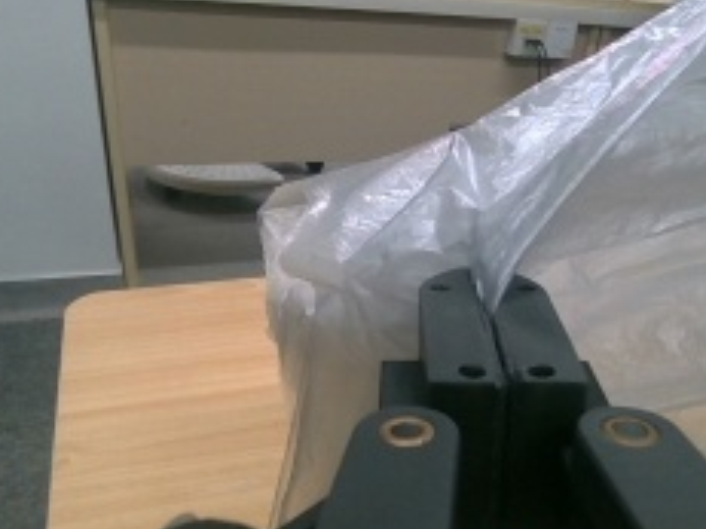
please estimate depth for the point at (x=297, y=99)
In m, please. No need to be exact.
~1.50 meters.

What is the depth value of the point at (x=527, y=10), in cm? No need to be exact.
~151 centimeters.

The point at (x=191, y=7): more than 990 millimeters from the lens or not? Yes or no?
Yes.

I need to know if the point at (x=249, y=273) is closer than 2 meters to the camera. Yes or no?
Yes.

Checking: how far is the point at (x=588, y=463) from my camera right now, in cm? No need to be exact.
~7 centimeters.

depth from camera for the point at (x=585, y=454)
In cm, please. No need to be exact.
~7 centimeters.

